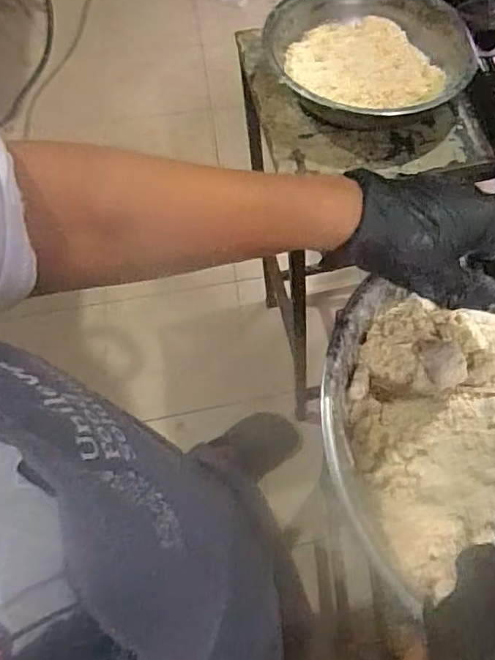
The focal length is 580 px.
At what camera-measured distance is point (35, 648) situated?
20.3cm

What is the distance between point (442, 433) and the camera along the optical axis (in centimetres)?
39.4

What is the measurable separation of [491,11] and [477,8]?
31 mm

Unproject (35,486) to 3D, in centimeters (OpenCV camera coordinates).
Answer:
(-6.3, 4.6, 21.3)

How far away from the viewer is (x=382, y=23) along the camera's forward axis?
2.232 feet

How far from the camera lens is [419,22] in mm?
658

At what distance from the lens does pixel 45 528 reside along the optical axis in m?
0.212

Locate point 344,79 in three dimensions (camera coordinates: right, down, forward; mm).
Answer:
(120, -304, 644)

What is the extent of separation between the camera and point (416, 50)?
667mm

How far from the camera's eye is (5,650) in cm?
19.7

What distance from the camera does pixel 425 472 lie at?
0.396m

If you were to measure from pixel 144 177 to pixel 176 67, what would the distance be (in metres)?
1.828

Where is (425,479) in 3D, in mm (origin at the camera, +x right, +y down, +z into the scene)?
(127, 97, 394)

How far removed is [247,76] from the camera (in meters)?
0.701

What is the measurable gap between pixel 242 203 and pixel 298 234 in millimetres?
36

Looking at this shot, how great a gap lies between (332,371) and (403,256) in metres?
0.111
